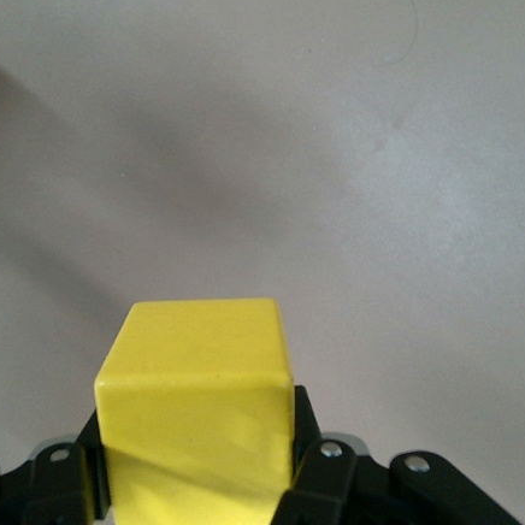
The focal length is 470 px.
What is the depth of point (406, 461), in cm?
10.6
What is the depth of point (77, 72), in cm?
38.2
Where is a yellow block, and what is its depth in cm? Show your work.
Pixel: (195, 383)
Edges: (98, 411), (293, 411)
Size in pixels = 293 - 98 = 195 px
Physical size ≈ 5.1 cm
Distance = focal length × physical size / size in pixels = 470 × 5.1 / 195 = 12.3 cm
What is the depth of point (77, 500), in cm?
9.0
